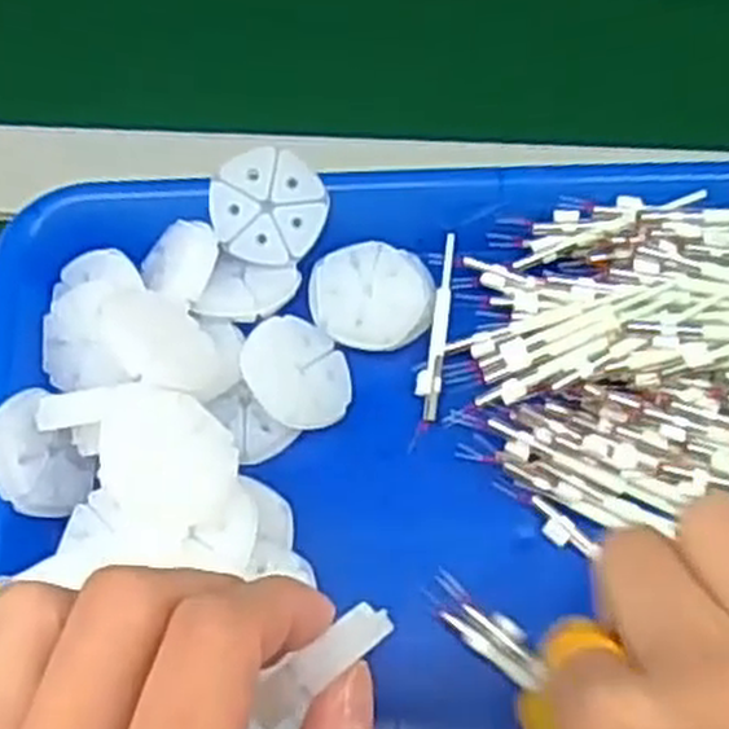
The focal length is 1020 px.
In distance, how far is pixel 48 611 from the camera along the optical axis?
19.7 centimetres

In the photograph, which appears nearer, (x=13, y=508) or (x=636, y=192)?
(x=13, y=508)

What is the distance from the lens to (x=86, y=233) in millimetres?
343

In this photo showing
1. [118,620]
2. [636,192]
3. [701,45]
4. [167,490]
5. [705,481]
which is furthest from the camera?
[701,45]

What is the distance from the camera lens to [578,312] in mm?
339

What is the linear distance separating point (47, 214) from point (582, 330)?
0.18 meters

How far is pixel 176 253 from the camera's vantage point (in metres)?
0.33

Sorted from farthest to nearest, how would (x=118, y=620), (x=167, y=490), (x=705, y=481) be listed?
1. (x=705, y=481)
2. (x=167, y=490)
3. (x=118, y=620)

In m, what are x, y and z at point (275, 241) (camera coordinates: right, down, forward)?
(-0.030, -0.041, 0.339)

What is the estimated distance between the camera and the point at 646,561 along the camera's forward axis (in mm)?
251

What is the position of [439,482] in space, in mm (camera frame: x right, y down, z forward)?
(24, 38, 326)

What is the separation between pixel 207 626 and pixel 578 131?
2.026 ft

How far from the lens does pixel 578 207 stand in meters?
0.35

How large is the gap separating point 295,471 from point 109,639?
134 mm

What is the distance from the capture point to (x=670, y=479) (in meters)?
0.32

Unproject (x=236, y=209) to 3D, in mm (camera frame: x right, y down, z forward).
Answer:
(-42, -51, 337)

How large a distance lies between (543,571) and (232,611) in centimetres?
14.9

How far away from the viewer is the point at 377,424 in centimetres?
33.2

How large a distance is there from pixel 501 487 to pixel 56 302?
6.11 inches

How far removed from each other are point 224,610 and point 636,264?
0.21m

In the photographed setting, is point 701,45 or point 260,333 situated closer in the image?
point 260,333

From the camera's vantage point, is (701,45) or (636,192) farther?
(701,45)

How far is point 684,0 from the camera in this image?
0.68 meters
